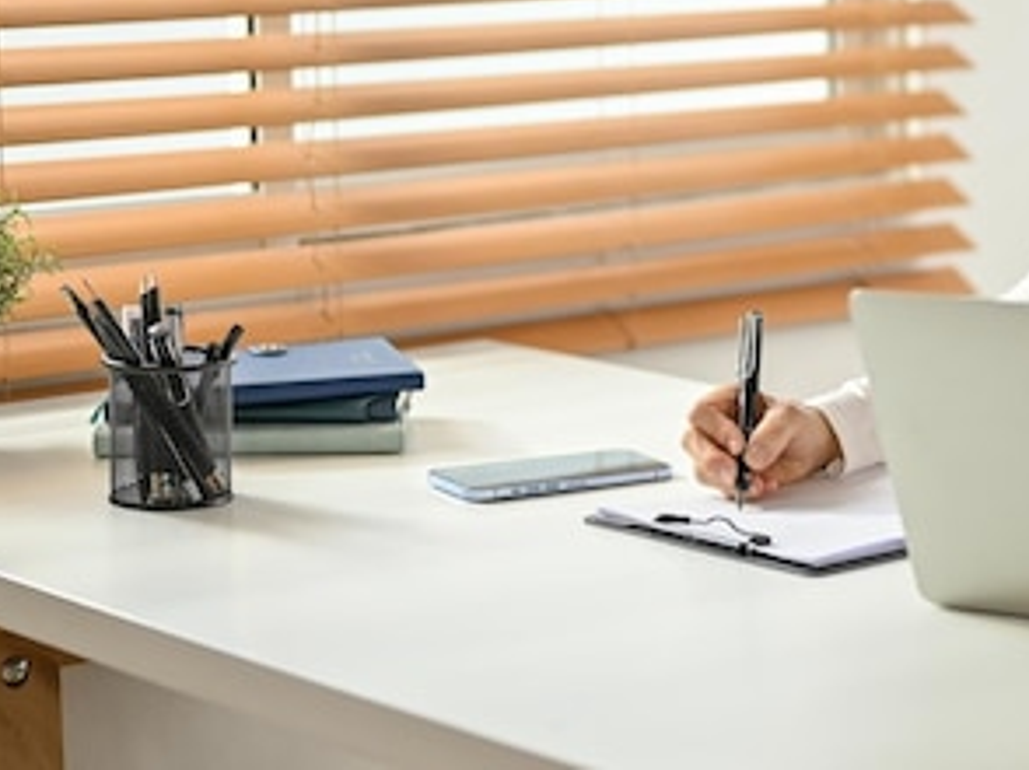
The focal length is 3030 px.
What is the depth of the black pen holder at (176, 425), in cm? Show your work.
Opposite edges: (188, 357), (187, 509)
Physical size ≈ 10.9 cm
Size in pixels = √((188 − 187)² + (509 − 357)²) = 152 px
Distance = focal length × physical size / size in pixels = 3030 × 10.9 / 152 = 217.3 cm
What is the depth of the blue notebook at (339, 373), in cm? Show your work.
Opposite edges: (230, 384), (421, 368)
Physical size ≈ 15.2 cm
Size in pixels = √((421 − 230)² + (384 − 368)²) = 192 px
Distance = focal length × physical size / size in pixels = 3030 × 15.2 / 192 = 239.9 cm
